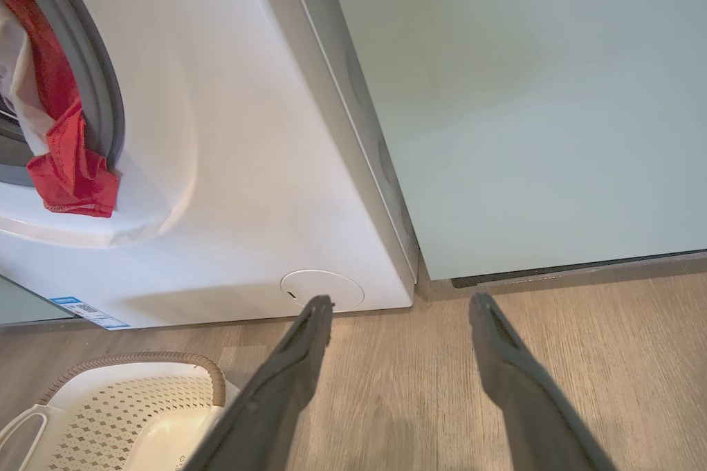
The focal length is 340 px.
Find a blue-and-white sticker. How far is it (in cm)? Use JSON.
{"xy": [70, 303], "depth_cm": 54.1}
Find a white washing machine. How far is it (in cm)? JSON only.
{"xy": [257, 223], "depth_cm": 35.0}
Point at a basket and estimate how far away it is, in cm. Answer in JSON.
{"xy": [129, 412], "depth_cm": 46.9}
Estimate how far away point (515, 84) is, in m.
0.229
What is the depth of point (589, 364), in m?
0.401
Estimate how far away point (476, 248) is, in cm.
37.5
